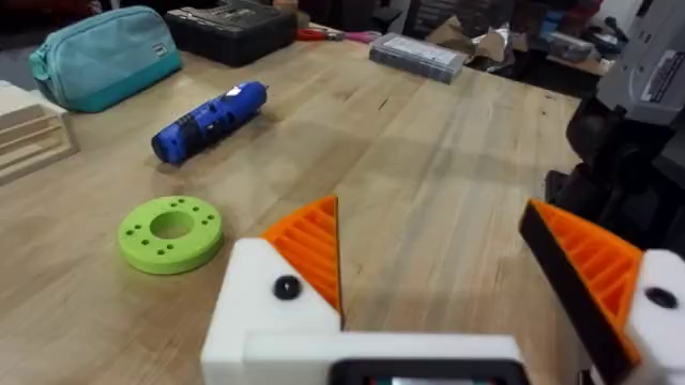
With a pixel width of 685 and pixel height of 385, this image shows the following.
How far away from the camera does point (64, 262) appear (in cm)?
33.1

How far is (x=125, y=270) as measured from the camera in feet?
1.095

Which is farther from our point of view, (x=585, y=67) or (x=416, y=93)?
(x=585, y=67)

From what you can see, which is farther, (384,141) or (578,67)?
(578,67)

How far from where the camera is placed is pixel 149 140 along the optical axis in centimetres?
49.2

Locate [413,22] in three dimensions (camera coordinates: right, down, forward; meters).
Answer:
(0.345, -0.806, 1.812)

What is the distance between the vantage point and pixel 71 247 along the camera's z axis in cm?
34.4

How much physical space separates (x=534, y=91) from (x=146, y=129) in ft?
2.546

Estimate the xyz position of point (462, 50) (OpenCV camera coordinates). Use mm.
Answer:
(488, -577, 1544)

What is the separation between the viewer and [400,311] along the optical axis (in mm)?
343

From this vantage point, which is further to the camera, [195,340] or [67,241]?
[67,241]

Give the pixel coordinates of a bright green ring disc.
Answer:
(169, 232)

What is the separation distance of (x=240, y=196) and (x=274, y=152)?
10.1 cm

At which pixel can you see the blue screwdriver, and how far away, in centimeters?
[209,122], 48.3 centimeters

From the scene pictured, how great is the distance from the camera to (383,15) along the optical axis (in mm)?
1528

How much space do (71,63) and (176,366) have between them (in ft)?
1.376

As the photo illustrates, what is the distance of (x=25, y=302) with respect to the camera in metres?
0.298

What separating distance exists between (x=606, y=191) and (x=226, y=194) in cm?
41.2

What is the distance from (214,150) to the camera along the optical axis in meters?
0.496
